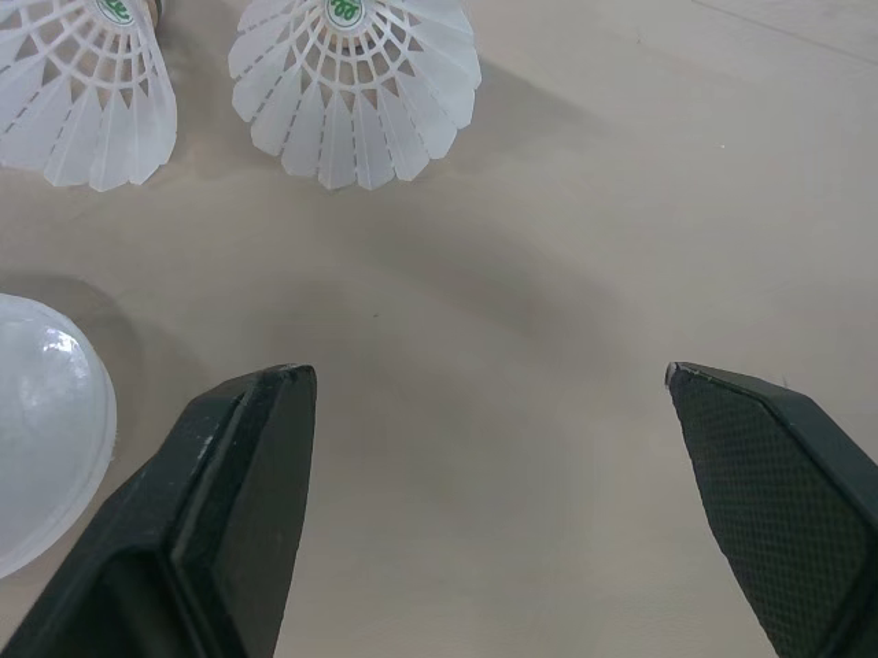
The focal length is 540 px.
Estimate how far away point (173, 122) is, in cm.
14.5
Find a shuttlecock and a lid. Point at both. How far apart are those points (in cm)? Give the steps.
Shuttlecock: pixel (354, 82), depth ≈ 15.7 cm
Lid: pixel (43, 427), depth ≈ 10.4 cm
Difference in the image plane ≈ 10.6 cm
Depth difference = 15.7 - 10.4 = 5.3 cm
Total distance = sqrt(difference in the image plane^2 + depth difference^2) = sqrt(10.6^2 + 5.3^2) = 11.9 cm
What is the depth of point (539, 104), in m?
0.166
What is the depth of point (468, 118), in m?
0.158
